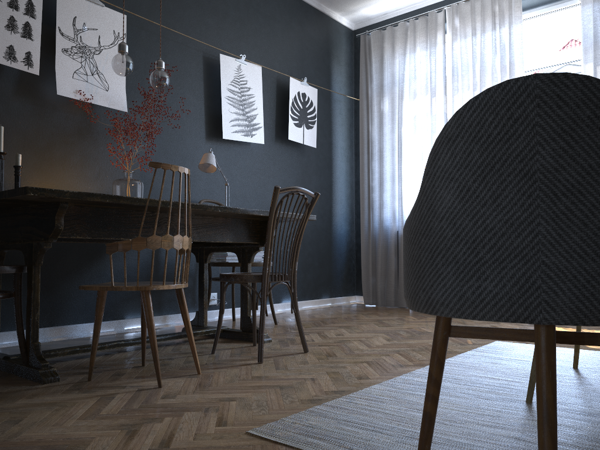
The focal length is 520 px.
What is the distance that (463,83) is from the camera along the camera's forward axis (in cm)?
461

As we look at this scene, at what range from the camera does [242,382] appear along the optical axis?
2.00 m

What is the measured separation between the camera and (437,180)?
110cm

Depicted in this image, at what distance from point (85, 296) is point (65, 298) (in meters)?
0.13

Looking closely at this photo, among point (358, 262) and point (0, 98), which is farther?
point (358, 262)

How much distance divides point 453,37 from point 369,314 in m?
2.59

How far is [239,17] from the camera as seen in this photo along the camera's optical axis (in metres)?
4.32

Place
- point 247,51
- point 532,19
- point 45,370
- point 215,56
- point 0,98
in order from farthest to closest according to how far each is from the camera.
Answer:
point 532,19
point 247,51
point 215,56
point 0,98
point 45,370

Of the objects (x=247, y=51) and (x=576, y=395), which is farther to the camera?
(x=247, y=51)

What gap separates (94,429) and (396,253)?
3.92m

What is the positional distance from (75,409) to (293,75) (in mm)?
3844

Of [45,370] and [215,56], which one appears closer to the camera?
[45,370]

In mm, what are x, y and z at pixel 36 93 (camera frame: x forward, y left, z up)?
(3022, 1532, 813)

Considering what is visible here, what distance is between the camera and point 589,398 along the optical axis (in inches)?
69.2

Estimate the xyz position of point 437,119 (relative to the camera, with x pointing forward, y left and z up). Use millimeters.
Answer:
(4830, -1283, 1060)

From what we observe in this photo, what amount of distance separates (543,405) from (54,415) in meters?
1.38

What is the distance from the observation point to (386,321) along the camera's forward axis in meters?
3.88

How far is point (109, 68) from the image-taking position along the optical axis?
10.8ft

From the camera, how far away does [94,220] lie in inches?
86.8

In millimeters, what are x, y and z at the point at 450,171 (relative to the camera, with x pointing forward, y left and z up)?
(1063, -309, 127)

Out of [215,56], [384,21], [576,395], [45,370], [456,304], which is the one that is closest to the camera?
[456,304]

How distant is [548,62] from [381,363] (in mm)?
3516

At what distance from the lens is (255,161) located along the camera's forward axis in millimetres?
4407
